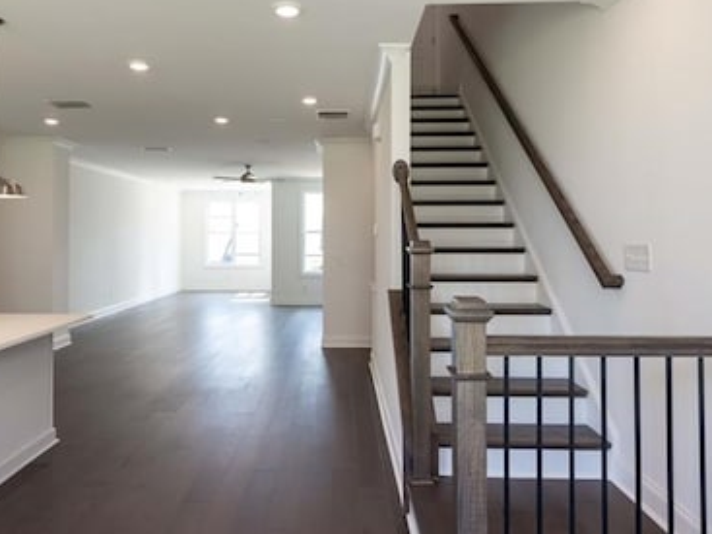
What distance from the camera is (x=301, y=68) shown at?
429 centimetres

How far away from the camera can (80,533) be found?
105 inches

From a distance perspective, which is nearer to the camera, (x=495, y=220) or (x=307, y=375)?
(x=495, y=220)

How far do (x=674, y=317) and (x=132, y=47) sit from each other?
3.39 metres

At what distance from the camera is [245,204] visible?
46.7ft

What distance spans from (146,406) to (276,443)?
1.41m

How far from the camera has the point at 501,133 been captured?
193 inches

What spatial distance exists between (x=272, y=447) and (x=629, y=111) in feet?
9.17

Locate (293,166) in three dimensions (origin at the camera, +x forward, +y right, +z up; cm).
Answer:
(952, -103, 163)

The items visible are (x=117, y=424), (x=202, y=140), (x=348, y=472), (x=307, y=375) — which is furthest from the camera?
(x=202, y=140)

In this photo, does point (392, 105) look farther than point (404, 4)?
Yes

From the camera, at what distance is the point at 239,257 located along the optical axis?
46.8 feet

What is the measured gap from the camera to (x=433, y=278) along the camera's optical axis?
12.6ft

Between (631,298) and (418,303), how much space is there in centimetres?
96

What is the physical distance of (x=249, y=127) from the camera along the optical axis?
6.35 meters

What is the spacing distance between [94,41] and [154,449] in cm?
262

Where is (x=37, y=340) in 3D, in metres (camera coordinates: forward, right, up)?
(3.66, -2.05, -0.47)

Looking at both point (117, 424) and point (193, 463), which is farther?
point (117, 424)

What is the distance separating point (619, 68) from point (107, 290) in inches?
350

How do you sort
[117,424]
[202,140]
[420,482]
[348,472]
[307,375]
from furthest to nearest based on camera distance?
[202,140] > [307,375] > [117,424] > [348,472] > [420,482]

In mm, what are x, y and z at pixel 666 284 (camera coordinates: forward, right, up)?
(2611, 1276, -71)

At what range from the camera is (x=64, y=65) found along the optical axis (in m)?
4.06

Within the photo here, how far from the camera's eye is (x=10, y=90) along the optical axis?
4.64 m
